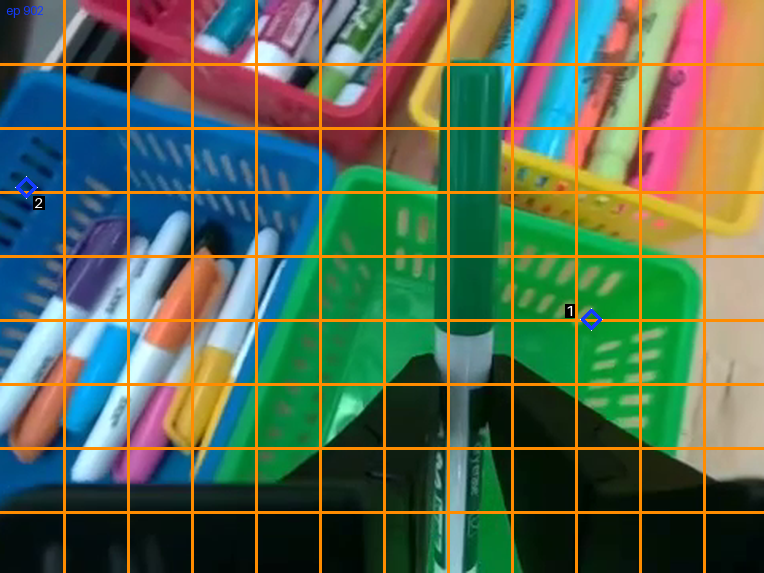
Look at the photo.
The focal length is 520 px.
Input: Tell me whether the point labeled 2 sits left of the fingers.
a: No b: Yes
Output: b
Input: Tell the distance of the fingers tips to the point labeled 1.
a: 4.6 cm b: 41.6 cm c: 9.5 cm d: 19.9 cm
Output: c
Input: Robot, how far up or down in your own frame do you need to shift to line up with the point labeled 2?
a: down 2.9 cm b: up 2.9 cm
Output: b
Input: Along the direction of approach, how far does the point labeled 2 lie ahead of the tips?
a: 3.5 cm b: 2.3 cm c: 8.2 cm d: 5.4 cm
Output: c
